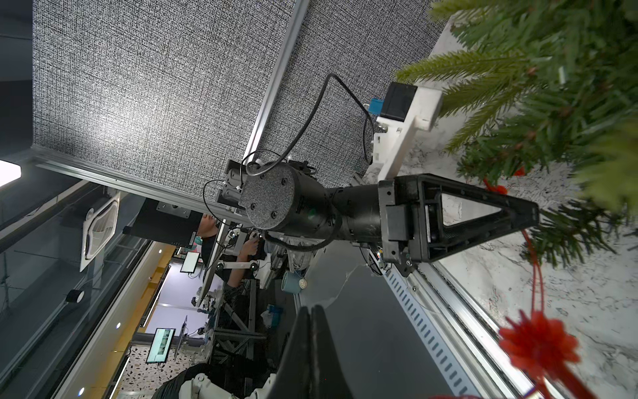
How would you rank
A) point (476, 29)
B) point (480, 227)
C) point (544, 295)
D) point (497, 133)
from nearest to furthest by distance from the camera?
point (476, 29) < point (497, 133) < point (480, 227) < point (544, 295)

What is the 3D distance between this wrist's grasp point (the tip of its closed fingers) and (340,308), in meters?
0.667

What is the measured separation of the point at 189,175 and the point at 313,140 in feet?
1.408

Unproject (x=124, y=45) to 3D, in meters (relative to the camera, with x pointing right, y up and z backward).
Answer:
(-0.476, 0.353, -0.568)

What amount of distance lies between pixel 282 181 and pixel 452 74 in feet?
0.606

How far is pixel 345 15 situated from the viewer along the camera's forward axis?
64.5 cm

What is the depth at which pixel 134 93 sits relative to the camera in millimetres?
613

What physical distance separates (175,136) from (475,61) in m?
0.740

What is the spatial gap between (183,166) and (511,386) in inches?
34.10

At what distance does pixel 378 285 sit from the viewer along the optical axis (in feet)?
1.913

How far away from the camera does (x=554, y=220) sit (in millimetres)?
164

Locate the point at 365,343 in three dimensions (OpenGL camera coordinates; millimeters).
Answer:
(137, -353, -561)

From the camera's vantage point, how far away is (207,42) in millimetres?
605

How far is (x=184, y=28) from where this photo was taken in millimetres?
582

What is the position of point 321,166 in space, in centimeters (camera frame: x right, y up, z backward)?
(4.0, 9.5, -83.2)

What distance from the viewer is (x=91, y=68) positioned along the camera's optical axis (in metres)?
0.572

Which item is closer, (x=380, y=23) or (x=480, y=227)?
(x=480, y=227)

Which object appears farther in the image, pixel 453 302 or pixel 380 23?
pixel 380 23

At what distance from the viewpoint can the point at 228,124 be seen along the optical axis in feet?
2.289

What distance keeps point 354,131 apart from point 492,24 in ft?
2.297

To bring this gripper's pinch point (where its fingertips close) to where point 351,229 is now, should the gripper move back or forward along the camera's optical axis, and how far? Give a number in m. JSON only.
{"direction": "forward", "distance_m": 0.133}

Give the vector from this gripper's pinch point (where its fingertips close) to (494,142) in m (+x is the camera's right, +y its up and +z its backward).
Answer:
(0.120, 0.082, -0.051)

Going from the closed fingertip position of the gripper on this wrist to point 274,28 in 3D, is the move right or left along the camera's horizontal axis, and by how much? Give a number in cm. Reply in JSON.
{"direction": "left", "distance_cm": 10.3}

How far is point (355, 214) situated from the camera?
0.729 feet

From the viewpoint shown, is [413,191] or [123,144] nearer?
[413,191]

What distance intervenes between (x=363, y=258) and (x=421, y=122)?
1.746ft

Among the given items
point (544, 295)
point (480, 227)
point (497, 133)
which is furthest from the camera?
point (544, 295)
